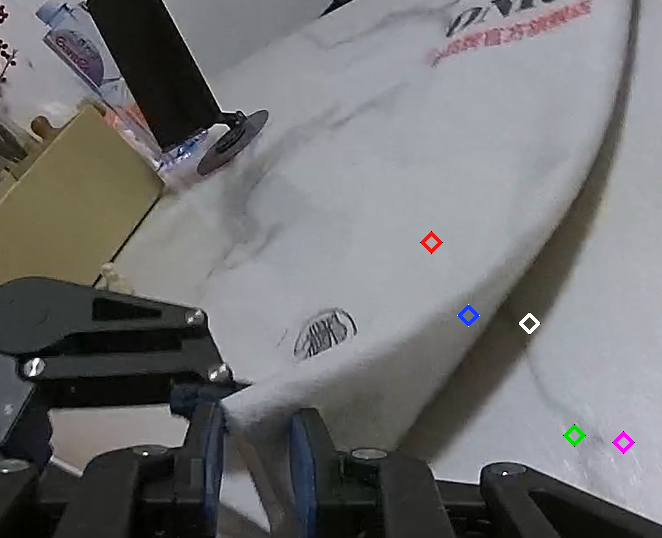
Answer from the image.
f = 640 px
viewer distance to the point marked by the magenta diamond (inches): 5.9
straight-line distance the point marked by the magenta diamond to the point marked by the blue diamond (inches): 2.4
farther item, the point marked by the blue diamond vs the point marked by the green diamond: point marked by the blue diamond
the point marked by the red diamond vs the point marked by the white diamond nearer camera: point marked by the white diamond
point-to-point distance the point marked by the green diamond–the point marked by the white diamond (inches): 1.9
